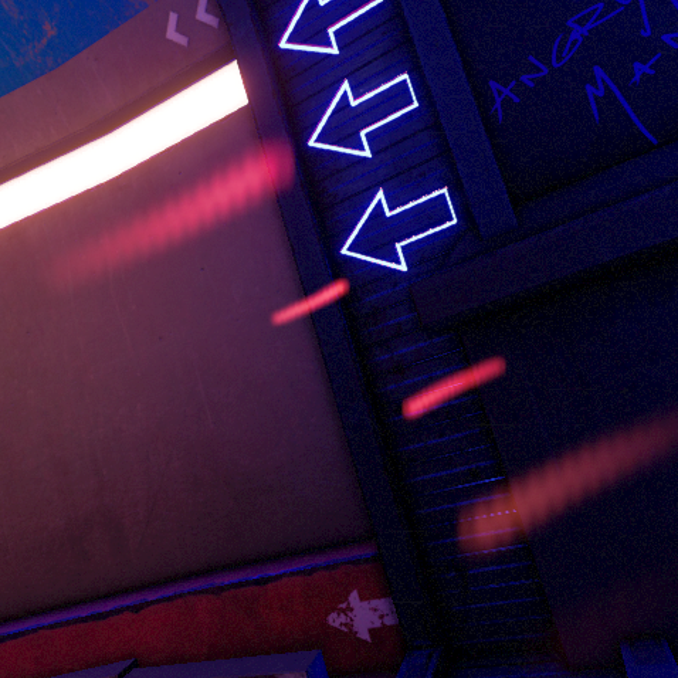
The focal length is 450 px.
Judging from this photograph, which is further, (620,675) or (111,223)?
(111,223)

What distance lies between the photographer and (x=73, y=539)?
24.6 ft

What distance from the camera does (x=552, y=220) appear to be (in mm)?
4262

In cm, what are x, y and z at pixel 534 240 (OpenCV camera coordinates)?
(178, -89, 400)

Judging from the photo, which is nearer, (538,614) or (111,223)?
(538,614)

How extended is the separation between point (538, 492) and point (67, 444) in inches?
280

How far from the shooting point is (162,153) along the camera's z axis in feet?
23.7

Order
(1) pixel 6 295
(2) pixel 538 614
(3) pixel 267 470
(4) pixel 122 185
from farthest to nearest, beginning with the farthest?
(1) pixel 6 295 → (4) pixel 122 185 → (3) pixel 267 470 → (2) pixel 538 614

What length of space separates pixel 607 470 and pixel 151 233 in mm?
6969

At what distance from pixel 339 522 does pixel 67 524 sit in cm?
458

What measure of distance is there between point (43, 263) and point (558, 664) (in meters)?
9.10

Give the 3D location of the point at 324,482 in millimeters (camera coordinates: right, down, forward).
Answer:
(-179, 1946, 6159)

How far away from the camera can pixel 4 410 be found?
8025 millimetres

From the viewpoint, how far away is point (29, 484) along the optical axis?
25.6 ft

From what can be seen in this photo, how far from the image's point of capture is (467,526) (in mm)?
4837

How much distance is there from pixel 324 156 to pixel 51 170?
218 inches

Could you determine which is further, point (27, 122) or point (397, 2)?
point (27, 122)

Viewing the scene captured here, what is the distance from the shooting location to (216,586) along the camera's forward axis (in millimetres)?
6089

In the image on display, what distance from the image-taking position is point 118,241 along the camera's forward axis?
7579 millimetres

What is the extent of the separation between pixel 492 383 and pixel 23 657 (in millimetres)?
7770

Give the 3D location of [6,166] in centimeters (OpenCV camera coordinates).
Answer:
(-544, -284, 791)

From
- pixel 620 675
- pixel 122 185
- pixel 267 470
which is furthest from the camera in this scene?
pixel 122 185

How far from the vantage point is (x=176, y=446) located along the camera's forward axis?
7.07 meters
